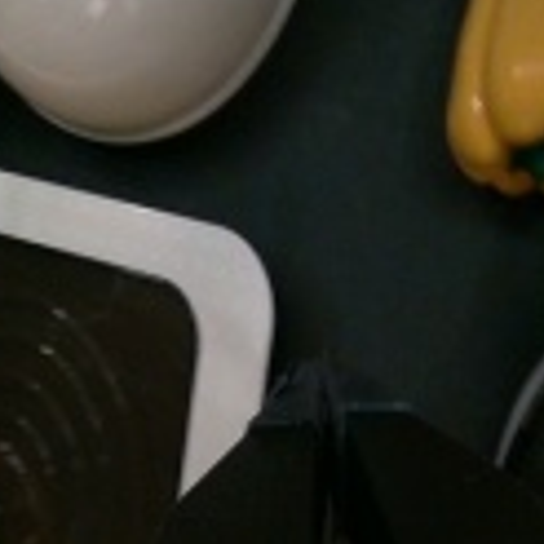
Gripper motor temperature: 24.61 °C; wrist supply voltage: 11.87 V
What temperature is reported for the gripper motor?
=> 24.61 °C
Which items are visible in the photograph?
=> A yellow pepper, a rounded white object, a white-bordered dark panel, a partly visible curved rim and black gripper fingers.
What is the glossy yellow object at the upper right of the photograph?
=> It appears to be a yellow bell pepper.
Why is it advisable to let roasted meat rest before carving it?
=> Resting allows the meat to retain more of its juices when it is carved.
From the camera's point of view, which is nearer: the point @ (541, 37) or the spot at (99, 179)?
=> the point @ (541, 37)
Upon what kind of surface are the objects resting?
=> The objects are resting upon a plain, dark surface.
